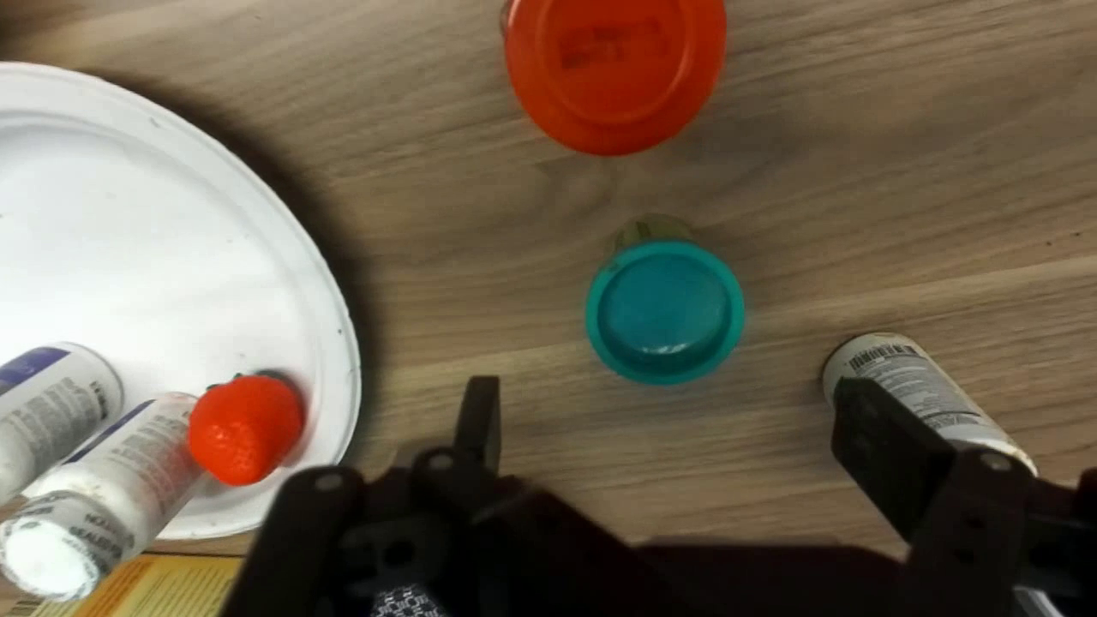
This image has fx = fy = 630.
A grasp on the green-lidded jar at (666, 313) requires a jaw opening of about 2.0 in.
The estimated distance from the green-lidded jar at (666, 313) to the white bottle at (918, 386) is 3.6 in.
